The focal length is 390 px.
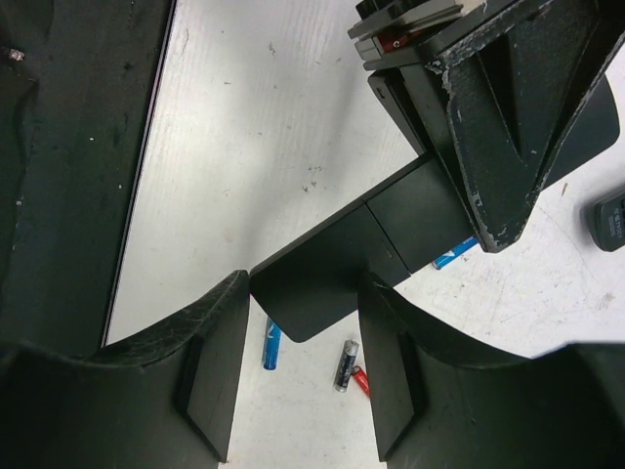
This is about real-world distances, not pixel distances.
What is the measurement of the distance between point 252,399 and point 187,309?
23.7cm

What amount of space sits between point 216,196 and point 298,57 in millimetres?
115

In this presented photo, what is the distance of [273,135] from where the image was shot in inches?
10.90

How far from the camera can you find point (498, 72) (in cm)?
11.5

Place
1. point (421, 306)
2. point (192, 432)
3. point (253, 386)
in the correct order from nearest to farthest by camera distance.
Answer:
point (192, 432) → point (253, 386) → point (421, 306)

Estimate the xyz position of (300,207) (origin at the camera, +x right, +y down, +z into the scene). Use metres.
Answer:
(-0.008, -0.019, 0.291)

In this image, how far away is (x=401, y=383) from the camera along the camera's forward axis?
0.268 ft

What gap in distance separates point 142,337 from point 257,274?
0.066 meters

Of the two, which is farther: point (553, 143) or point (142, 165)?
point (142, 165)

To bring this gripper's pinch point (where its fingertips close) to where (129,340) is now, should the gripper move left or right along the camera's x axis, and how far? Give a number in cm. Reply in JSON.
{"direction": "left", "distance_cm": 3.5}

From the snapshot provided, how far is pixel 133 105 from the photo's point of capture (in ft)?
0.830

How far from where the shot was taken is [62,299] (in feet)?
0.863

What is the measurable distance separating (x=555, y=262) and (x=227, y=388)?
0.351 meters

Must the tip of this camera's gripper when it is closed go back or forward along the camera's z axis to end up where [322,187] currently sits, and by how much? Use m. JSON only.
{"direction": "forward", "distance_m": 0.142}

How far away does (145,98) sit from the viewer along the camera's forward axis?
25.4 cm

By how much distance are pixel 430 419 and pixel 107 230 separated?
25.8cm

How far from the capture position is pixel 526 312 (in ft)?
1.171

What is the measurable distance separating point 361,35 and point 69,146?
0.683 ft

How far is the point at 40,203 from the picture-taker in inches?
9.81

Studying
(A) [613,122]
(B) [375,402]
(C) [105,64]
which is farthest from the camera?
(C) [105,64]

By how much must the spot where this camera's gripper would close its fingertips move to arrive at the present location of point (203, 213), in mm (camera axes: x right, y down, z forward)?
(-74, -33, 126)

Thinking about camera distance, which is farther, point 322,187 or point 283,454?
point 283,454

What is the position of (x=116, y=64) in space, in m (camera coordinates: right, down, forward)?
(-0.125, -0.109, 0.246)

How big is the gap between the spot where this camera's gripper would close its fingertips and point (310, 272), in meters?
0.005

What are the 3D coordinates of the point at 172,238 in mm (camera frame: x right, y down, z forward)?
(-99, 4, 274)

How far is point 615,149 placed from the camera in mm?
346

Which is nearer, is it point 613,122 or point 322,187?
point 613,122
